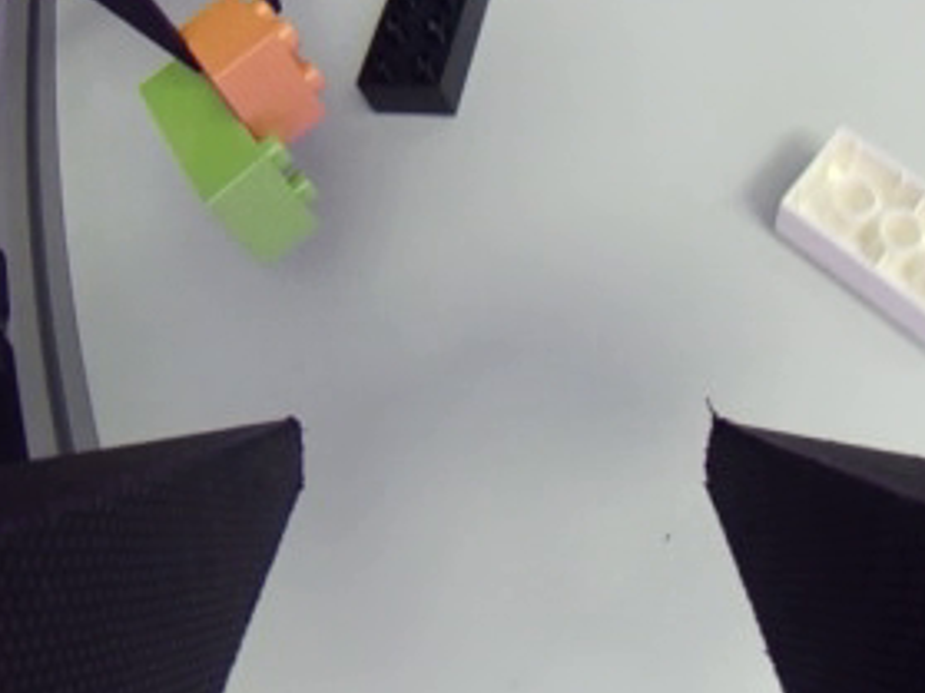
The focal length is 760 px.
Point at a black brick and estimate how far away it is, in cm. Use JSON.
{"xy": [422, 34], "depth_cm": 25.0}
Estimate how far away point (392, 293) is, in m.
0.23
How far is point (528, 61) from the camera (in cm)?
25.9
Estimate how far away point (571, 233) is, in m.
0.23
